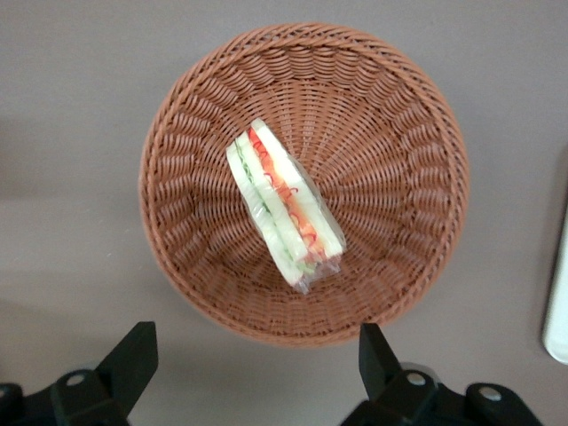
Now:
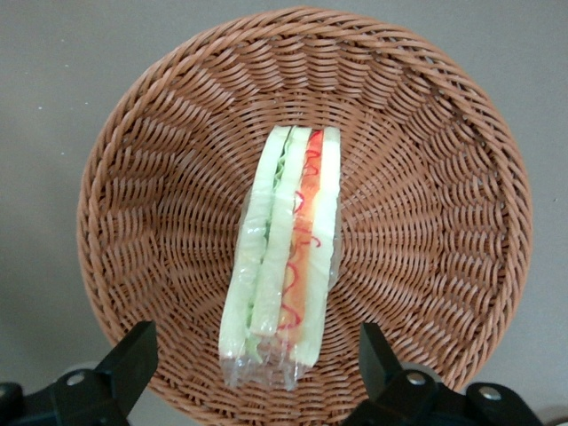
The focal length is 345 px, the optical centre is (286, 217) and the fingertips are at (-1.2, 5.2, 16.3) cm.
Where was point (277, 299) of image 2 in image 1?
[298, 235]
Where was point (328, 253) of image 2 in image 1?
[305, 189]
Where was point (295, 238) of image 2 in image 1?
[283, 197]
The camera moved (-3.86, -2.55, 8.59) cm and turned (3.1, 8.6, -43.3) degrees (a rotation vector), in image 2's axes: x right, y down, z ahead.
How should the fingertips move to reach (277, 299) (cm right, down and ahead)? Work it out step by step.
Match in image 1: (298, 235)
Lens distortion: small
With the camera's turn undone = (298, 235) rotated by (-3.1, -8.6, 43.3) degrees = (228, 237)
Disparity in y = 237 - 299 = -62 px
Pixels from centre = 237 - 217 = 20 px
Depth = (focal length * move down - pixels from centre * move ahead) / disparity = (345 * (-2.55) - 20 * 8.59) / (-62) = (-879.75 - 171.8) / (-62) = -1051.55 / (-62) = 17.0 cm
Right of the camera = (x - centre x) * depth / focal length = (277 - 286) * 17.0 / 345 = -0.4 cm
Down from the camera = (y - centre y) * depth / focal length = (299 - 217) * 17.0 / 345 = 4.0 cm
From the fingertips = (right, down, depth) - fingertips = (-0.4, 4.0, 17.0) - (-1.2, 5.2, 16.3) = (0.8, -1.2, 0.7) cm
Between the fingers? maybe
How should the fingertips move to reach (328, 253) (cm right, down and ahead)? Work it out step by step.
Match in image 1: (305, 189)
Lens distortion: small
With the camera's turn undone = (305, 189) rotated by (-3.1, -8.6, 43.3) degrees = (265, 208)
Disparity in x = 265 - 328 = -63 px
Pixels from centre = 265 - 286 = -21 px
Depth = (focal length * move right - pixels from centre * move ahead) / disparity = (345 * (-3.86) - (-21) * 8.59) / (-63) = (-1331.7 - (-180.39)) / (-63) = -1151.31 / (-63) = 18.3 cm
Right of the camera = (x - centre x) * depth / focal length = (328 - 286) * 18.3 / 345 = 2.2 cm
Down from the camera = (y - centre y) * depth / focal length = (253 - 217) * 18.3 / 345 = 1.9 cm
From the fingertips = (right, down, depth) - fingertips = (2.2, 1.9, 18.3) - (-1.2, 5.2, 16.3) = (3.4, -3.3, 2.0) cm
Between the fingers? no
